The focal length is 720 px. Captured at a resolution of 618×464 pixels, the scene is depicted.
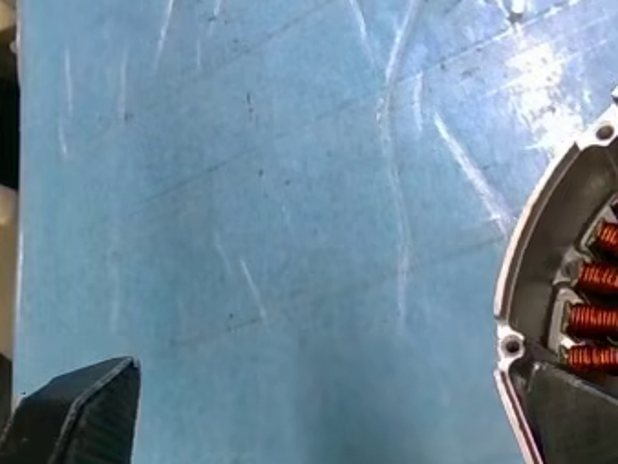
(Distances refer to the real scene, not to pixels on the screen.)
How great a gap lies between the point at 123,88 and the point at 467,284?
0.135 meters

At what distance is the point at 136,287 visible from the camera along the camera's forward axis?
205 millimetres

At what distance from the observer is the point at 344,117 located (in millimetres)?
188

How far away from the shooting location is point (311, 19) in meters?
0.204

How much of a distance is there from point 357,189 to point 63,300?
102 mm

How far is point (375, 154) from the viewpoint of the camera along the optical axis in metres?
0.180

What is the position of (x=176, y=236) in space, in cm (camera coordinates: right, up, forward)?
(-3.8, -0.1, 20.3)

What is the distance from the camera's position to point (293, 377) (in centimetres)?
17.0

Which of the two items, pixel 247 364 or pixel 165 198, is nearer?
pixel 247 364

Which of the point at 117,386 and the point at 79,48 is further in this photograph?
the point at 79,48

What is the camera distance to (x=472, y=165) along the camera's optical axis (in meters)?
0.166

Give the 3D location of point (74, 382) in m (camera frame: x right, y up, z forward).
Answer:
(-0.029, -0.018, 0.084)

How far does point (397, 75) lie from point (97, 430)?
0.131 m

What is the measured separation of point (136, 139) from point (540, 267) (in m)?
0.142

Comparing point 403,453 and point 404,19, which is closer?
point 403,453

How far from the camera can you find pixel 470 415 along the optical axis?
0.480 ft

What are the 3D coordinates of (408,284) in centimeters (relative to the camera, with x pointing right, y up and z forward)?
(2.2, -1.2, 16.4)

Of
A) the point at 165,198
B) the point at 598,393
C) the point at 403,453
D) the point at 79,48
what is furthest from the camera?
the point at 79,48

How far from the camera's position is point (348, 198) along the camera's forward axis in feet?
0.589

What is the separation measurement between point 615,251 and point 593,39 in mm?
60

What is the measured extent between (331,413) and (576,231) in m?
0.068

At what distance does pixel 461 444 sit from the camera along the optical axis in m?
0.145

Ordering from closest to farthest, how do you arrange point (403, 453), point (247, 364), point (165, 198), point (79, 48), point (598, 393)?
point (598, 393)
point (403, 453)
point (247, 364)
point (165, 198)
point (79, 48)
